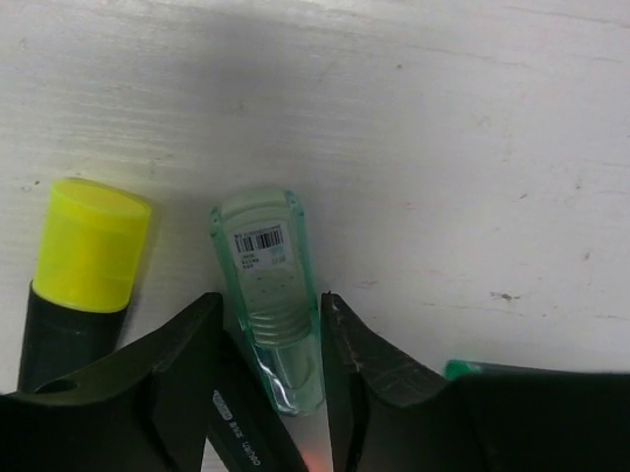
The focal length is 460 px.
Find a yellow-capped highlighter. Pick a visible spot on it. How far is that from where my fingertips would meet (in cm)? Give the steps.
Where the fingertips would meet: pixel (269, 301), depth: about 14.9 cm
Yellow-capped highlighter: pixel (96, 221), depth: about 11.9 cm
Forward = object depth - fingertip depth = 11.9 - 14.9 = -3.0 cm
Right of the fingertips: about -4.4 cm
Down from the fingertips: about -2.4 cm
Total distance = sqrt(forward^2 + right^2 + down^2) = sqrt((-3.0)^2 + (-4.4)^2 + (-2.4)^2) = 5.8 cm
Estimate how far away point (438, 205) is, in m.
0.144
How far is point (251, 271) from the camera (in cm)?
13.3
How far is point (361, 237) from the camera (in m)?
0.146
